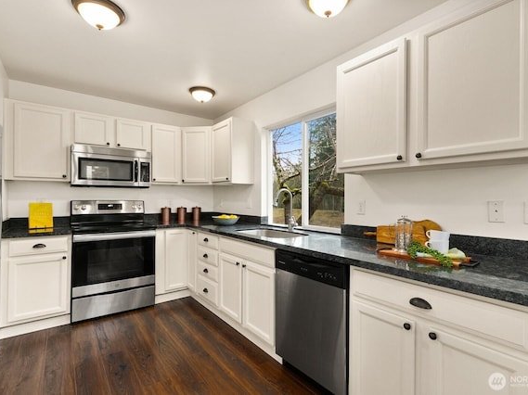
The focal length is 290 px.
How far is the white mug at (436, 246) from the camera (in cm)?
152.6
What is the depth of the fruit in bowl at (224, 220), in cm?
348.4
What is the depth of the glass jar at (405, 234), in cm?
171.8
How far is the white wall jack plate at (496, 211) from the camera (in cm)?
162.3
